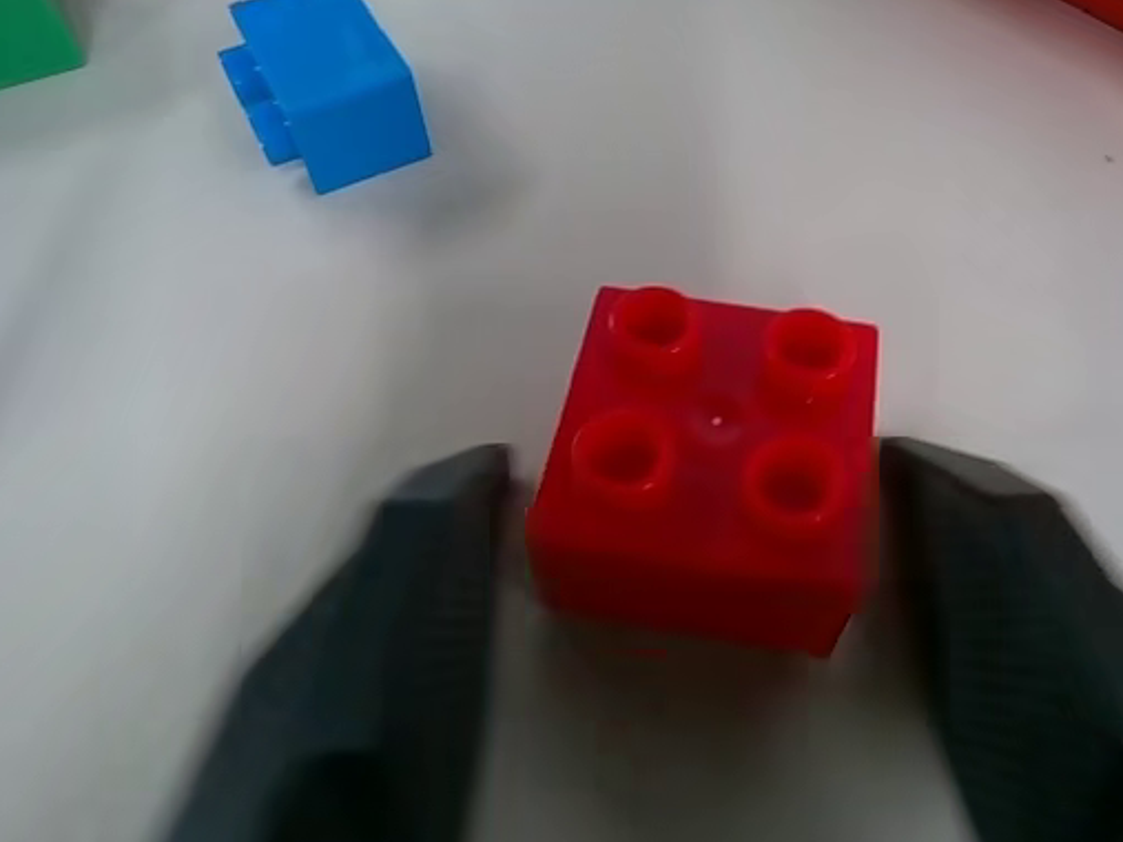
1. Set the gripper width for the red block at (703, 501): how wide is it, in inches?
1.2 inches
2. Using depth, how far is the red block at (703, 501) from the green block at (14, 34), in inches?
5.7 inches
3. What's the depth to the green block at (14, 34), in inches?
5.7 inches
